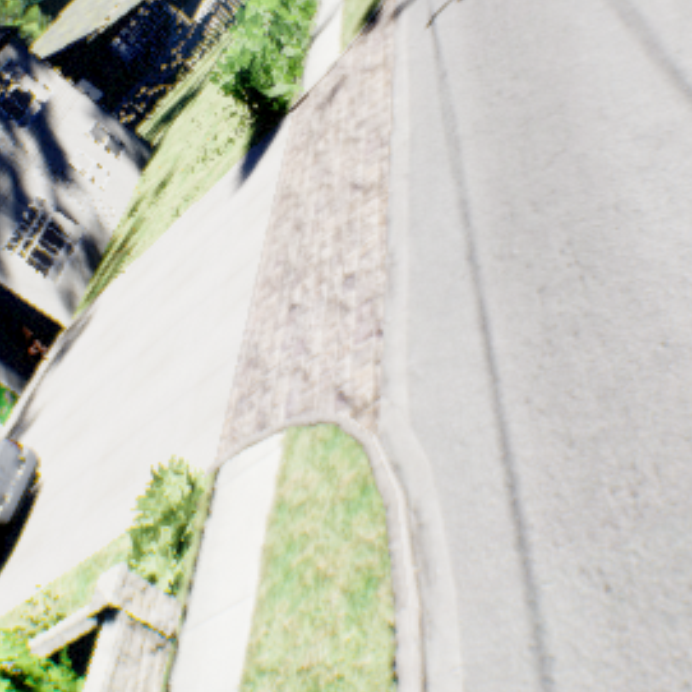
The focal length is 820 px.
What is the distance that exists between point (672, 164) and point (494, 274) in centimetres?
203

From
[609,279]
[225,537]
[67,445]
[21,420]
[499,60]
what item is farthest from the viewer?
[21,420]

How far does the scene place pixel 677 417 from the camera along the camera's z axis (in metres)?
6.17

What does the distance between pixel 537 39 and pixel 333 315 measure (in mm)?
4635

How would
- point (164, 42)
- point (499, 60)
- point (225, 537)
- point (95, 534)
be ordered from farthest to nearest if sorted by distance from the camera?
point (164, 42) → point (95, 534) → point (499, 60) → point (225, 537)

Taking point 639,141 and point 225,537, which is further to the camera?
point 225,537

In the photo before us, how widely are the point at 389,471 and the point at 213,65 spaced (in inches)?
1074

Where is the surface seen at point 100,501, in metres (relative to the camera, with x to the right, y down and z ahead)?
(-3.96, 2.37, 13.61)

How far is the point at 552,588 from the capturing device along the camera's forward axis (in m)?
6.28

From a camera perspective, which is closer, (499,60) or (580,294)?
(580,294)

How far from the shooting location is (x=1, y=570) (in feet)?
50.8

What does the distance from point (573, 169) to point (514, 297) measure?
5.14ft

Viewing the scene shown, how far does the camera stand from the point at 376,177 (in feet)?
40.2

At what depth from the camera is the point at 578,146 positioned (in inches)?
343

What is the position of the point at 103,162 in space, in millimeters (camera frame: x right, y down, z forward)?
(-8725, -6597, 28044)

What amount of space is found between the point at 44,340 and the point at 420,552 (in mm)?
19114

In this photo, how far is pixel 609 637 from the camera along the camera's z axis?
579 centimetres

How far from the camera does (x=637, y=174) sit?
777 cm

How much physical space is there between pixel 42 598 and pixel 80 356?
802 centimetres

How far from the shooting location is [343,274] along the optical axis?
1129 cm

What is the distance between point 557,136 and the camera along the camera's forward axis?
29.9 feet

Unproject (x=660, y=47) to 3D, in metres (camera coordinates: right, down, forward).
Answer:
(3.32, -3.18, 8.55)
